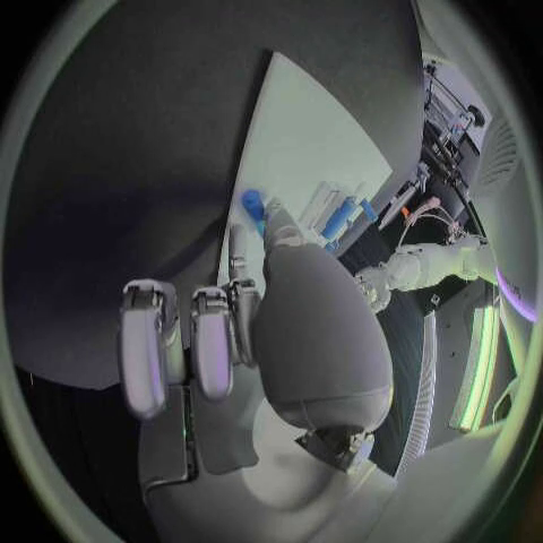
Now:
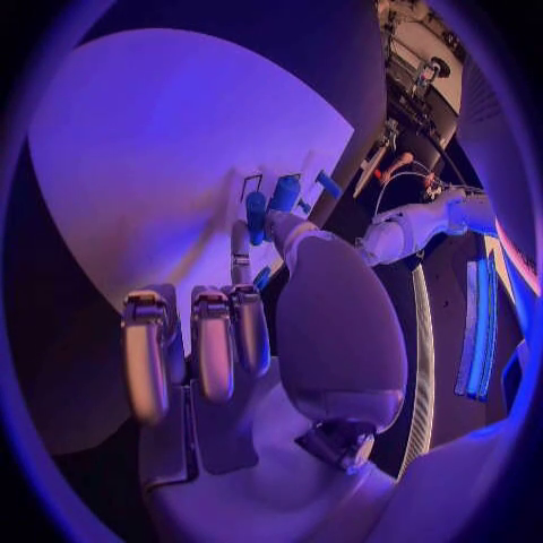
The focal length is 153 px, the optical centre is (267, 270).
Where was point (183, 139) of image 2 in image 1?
[313, 153]
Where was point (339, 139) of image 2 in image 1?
[381, 176]
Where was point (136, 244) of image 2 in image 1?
[263, 202]
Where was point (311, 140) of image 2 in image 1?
[364, 174]
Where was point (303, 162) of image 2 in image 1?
[355, 188]
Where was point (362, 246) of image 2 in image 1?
[385, 269]
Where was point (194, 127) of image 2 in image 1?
[320, 149]
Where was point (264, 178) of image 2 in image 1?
[338, 192]
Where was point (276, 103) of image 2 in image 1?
[354, 148]
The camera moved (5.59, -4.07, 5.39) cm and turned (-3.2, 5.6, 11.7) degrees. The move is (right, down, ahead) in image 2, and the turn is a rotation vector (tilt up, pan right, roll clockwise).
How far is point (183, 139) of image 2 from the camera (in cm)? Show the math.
Same point in image 1: (313, 153)
Lens distortion: too large to triangulate
Depth ≈ 6.2 cm
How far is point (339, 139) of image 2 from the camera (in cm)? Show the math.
Same point in image 1: (381, 176)
Lens distortion: too large to triangulate
Depth ≈ 20.8 cm
